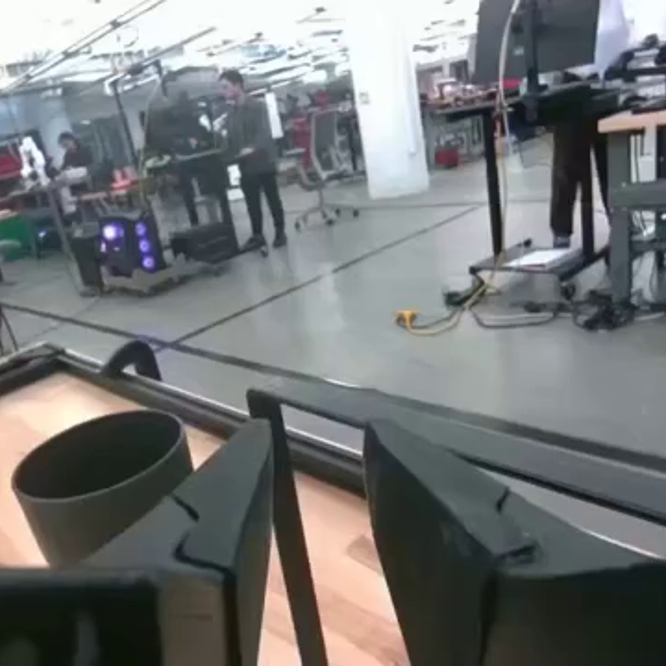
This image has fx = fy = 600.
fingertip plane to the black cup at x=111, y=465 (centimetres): 17
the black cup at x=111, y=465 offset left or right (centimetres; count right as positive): -9
